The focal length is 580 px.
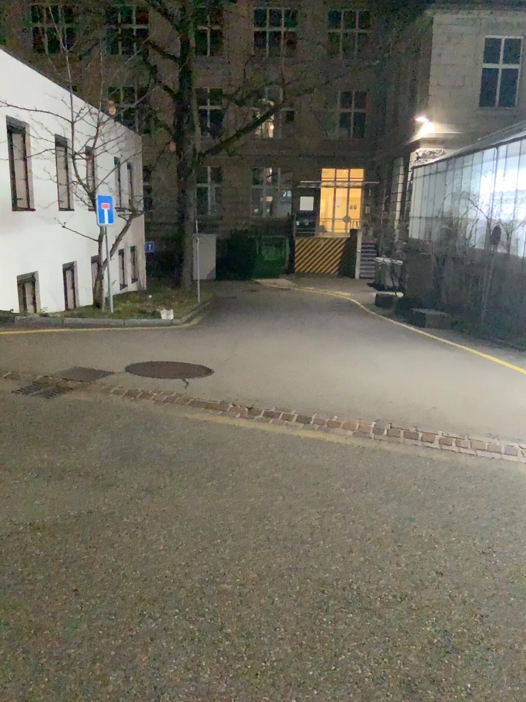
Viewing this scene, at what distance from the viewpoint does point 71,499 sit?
341cm

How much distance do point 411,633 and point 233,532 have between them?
3.53ft

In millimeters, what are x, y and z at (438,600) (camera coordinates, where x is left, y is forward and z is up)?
(-809, 2674, -1179)

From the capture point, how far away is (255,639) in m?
2.37

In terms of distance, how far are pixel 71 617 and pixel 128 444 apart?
190 cm

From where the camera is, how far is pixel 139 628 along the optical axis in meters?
2.38

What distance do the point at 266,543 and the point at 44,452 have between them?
6.01 feet

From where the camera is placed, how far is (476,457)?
14.2 ft

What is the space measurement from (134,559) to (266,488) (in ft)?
3.60

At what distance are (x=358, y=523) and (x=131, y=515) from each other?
1288mm

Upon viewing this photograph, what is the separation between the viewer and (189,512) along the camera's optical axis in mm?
3342

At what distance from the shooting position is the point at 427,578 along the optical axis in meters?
2.83

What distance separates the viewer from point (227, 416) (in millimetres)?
4898

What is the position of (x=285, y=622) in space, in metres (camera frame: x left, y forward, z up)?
(-0.10, 2.47, -1.18)

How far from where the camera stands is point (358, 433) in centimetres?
470

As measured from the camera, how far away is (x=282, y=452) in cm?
430

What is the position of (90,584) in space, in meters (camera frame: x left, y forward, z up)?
(0.78, 2.64, -1.09)
